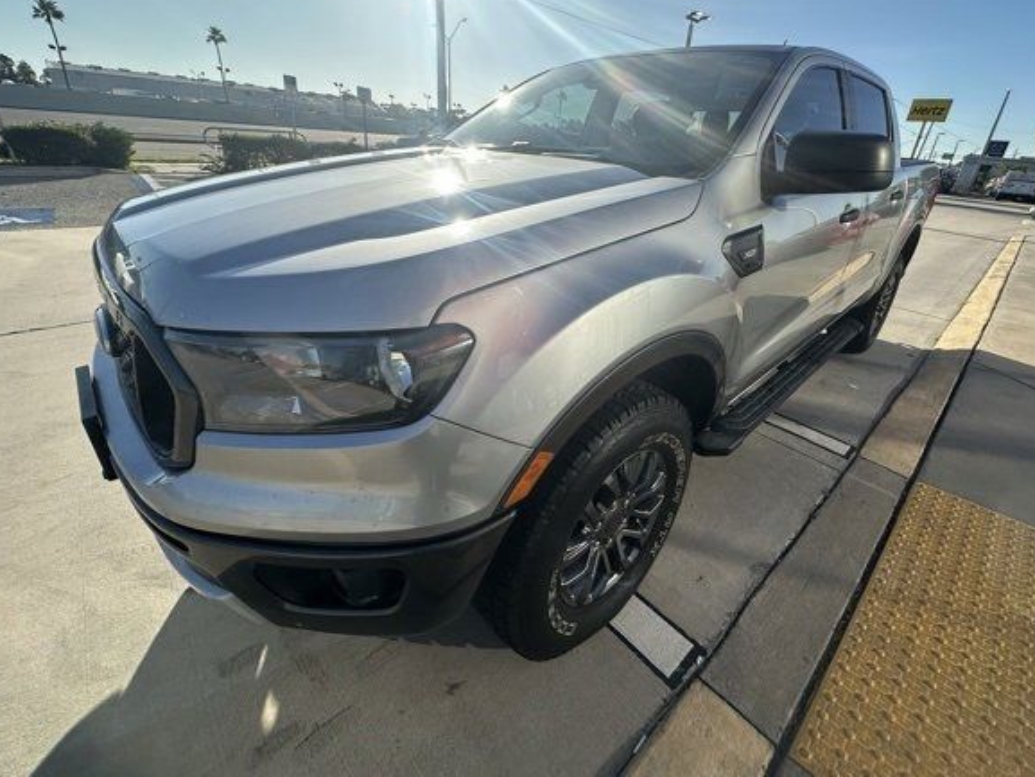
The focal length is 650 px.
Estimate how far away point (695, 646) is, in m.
2.27
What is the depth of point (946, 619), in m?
2.38
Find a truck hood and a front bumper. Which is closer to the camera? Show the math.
Truck hood: pixel (368, 235), depth ≈ 171.5 cm
Front bumper: pixel (314, 476), depth ≈ 151.2 cm
Compare the depths: 151.2 < 171.5
Closer to the camera: front bumper
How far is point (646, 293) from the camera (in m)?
1.89
